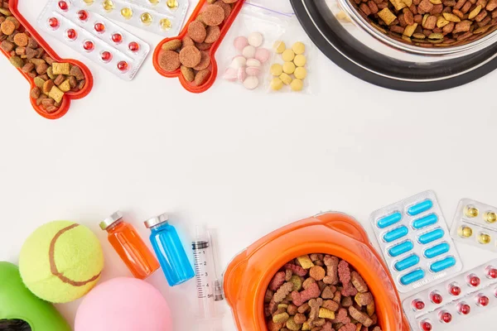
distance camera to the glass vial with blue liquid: 611 millimeters
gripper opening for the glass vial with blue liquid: 22 millimeters
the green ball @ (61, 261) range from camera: 561 millimeters
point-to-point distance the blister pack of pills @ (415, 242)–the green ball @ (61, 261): 280 millimeters
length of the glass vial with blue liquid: 58 millimeters
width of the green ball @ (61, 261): 65 millimeters
